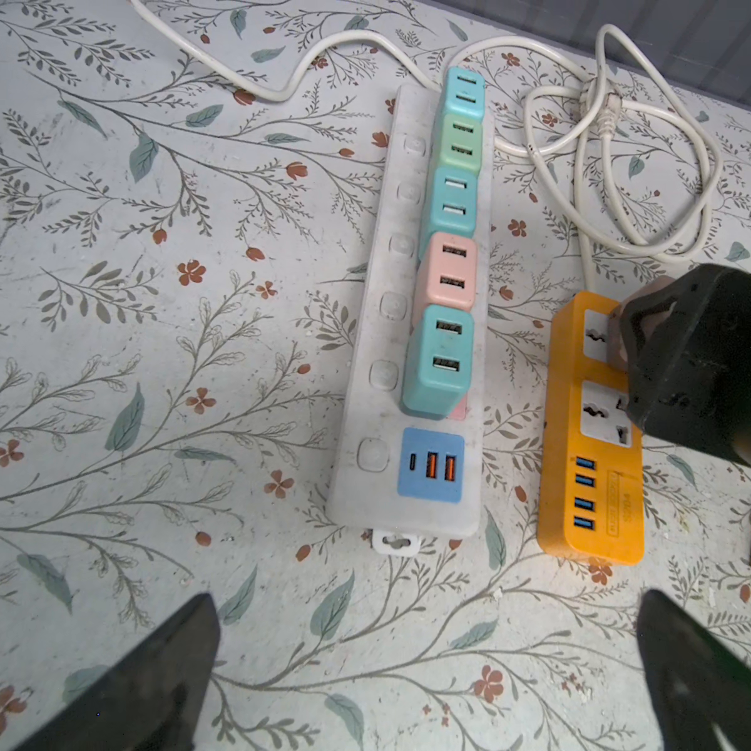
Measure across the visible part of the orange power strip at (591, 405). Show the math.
True size ≈ 15.7 cm
Edges: (591, 293), (591, 561)
Size in pixels = 561 - 293 = 268 px
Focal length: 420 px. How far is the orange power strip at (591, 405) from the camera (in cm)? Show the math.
Distance from the camera = focal length × true size / size in pixels = 420 × 15.7 / 268 = 24.6 cm
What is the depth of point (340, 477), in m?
0.208
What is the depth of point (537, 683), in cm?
22.3
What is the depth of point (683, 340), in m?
0.153
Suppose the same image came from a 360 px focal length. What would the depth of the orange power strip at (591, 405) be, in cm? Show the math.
Distance from the camera = focal length × true size / size in pixels = 360 × 15.7 / 268 = 21.1 cm
